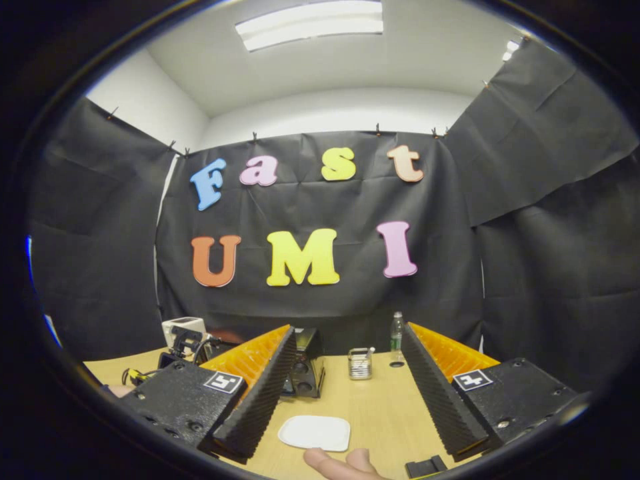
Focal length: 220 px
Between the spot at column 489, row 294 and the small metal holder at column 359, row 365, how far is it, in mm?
745 millimeters
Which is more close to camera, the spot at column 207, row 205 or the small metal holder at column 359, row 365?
the small metal holder at column 359, row 365
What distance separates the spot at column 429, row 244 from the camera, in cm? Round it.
99 centimeters
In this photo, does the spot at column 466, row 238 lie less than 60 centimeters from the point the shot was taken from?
no
